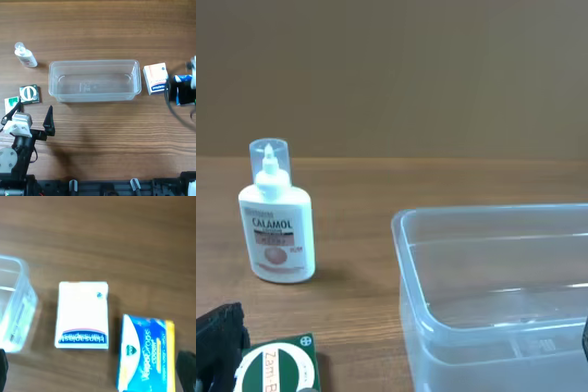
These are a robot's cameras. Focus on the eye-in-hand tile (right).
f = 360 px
From the fingertips, the distance to the small Calamol bottle at (275, 228) comes to 24.4 centimetres.
